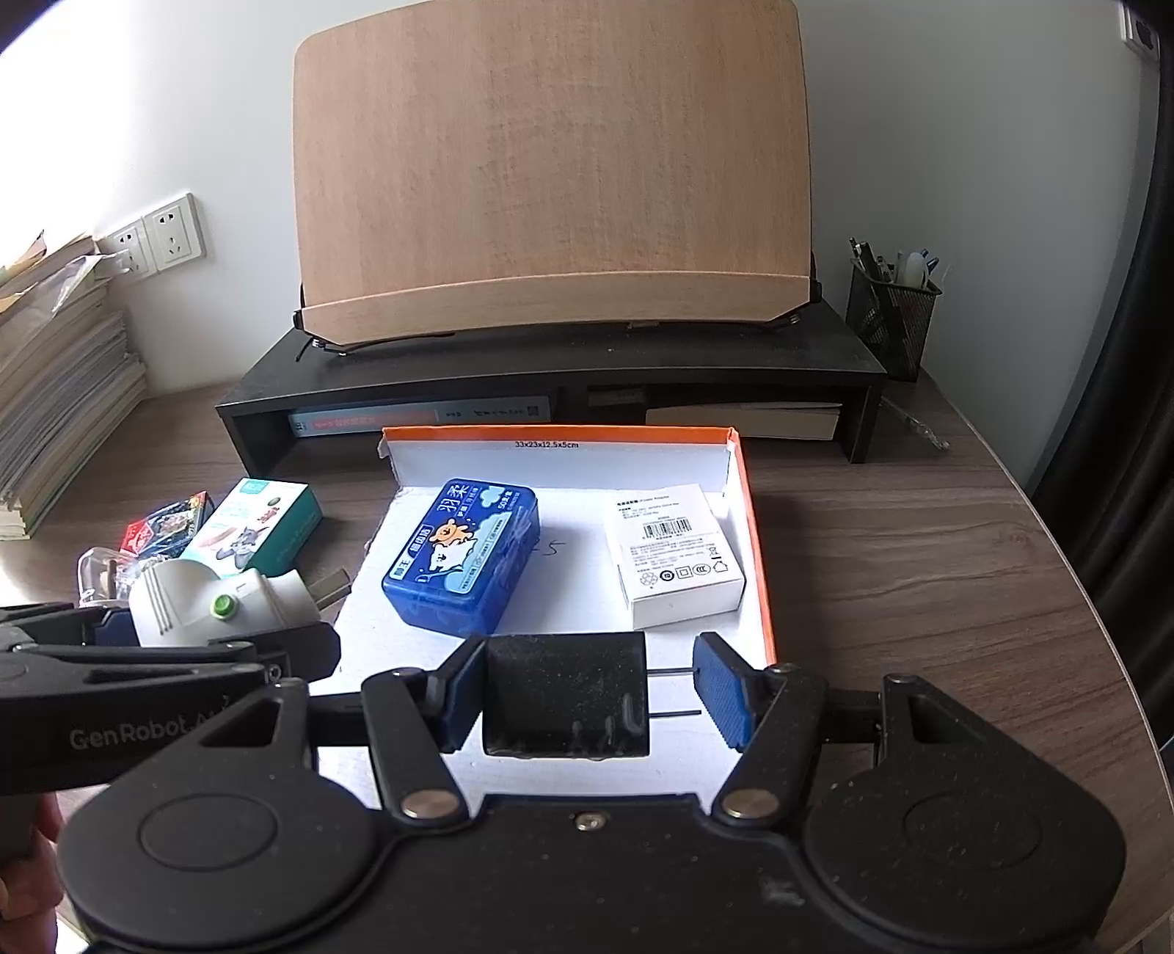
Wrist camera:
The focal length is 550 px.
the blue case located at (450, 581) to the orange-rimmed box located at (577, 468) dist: 0.119 meters.
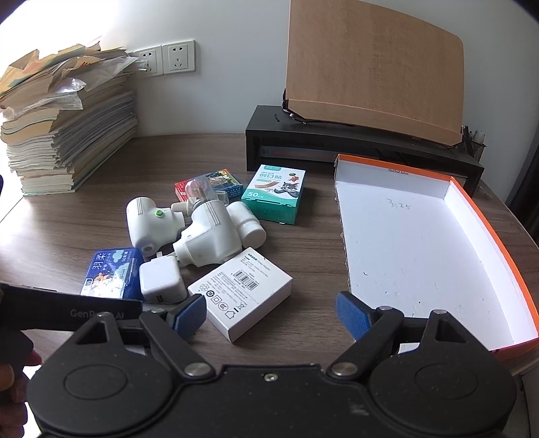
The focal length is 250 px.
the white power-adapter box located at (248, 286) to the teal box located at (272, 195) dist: 0.139 meters.
